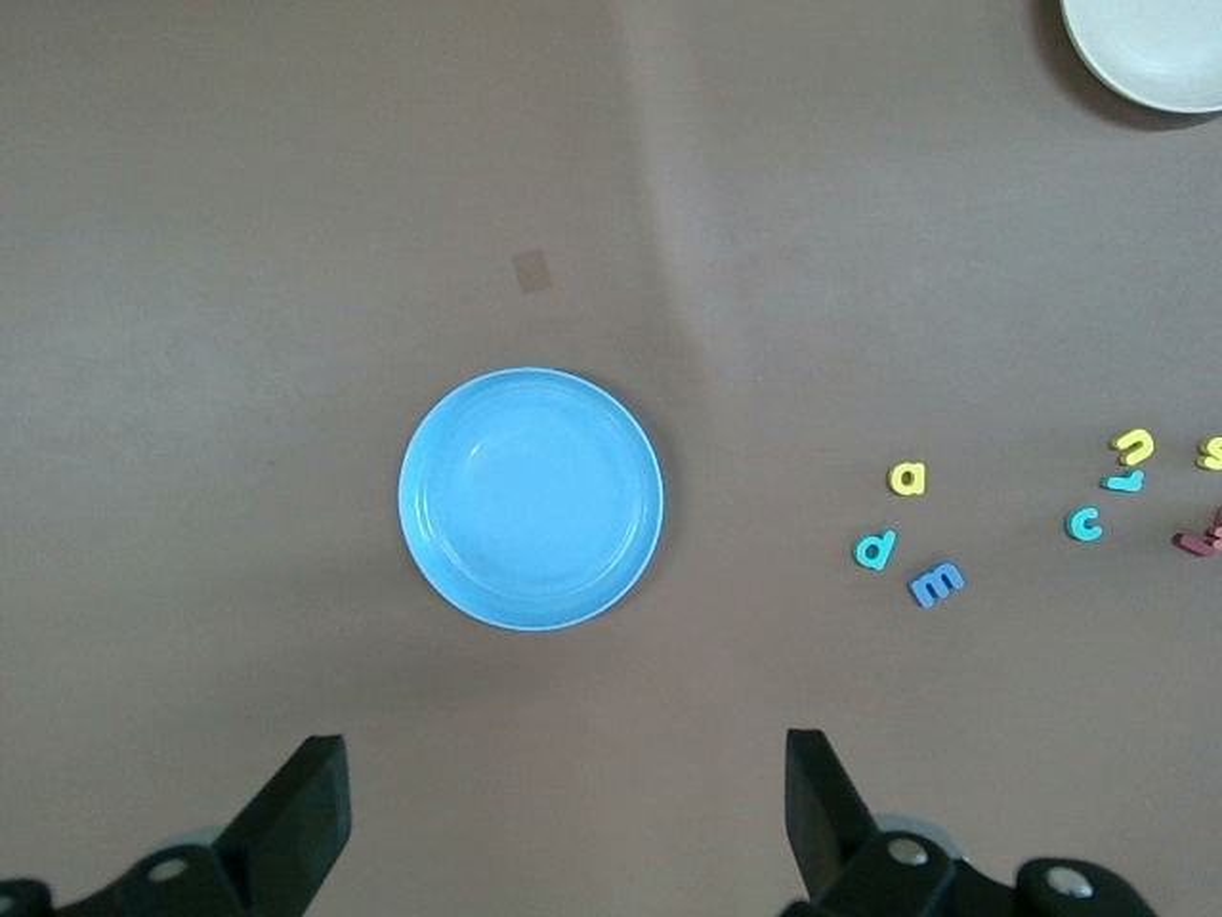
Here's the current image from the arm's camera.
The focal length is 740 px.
In a right-to-left scan of the image, is the whitish-beige plate located at (1156,48) met before or after the midpoint?
[a] after
[b] before
Answer: b
If the photo were flipped horizontally, which side would the whitish-beige plate located at (1156,48) be on, left or right?
[a] left
[b] right
Answer: a
